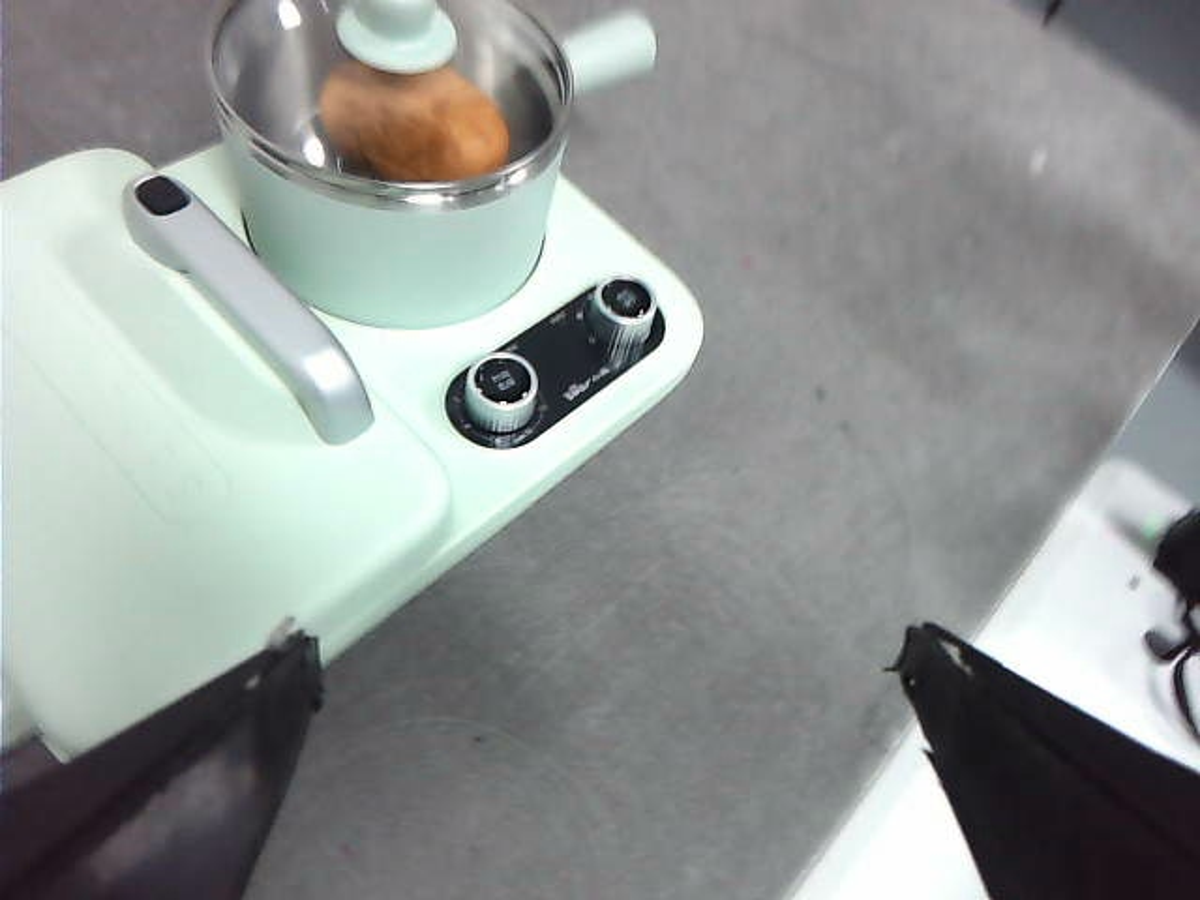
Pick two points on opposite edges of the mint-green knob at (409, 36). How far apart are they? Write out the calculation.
Physical span ≈ 4.9 cm
Opposite edges: (338, 36), (456, 36)
Apparent span = 456 − 338 = 118 px
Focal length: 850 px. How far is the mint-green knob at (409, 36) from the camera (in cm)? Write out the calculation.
Depth = focal length × physical span ÷ apparent span = 850 × 4.9 ÷ 118 = 35.3 cm
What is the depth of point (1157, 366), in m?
0.601
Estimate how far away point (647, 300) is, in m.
0.438
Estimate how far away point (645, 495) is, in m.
0.466
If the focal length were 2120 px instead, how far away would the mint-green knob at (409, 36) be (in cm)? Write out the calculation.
Depth = focal length × physical span ÷ apparent span = 2120 × 4.9 ÷ 118 = 88.0 cm
